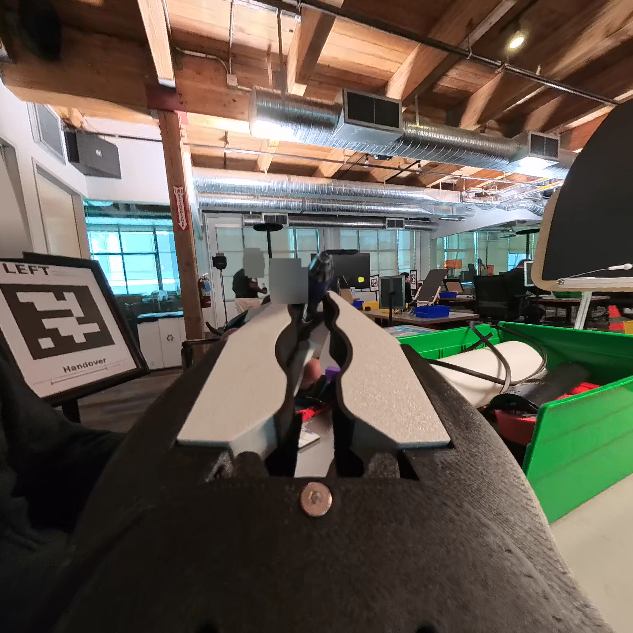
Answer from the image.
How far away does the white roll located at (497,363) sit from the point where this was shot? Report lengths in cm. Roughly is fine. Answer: Approx. 34 centimetres.
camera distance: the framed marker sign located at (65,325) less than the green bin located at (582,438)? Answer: Nope.
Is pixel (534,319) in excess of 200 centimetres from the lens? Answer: Yep.
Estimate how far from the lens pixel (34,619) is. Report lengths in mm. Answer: Approx. 40 millimetres.
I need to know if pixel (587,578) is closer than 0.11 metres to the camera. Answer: Nope.
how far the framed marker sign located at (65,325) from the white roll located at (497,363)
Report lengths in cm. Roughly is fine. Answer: Approx. 76 centimetres.
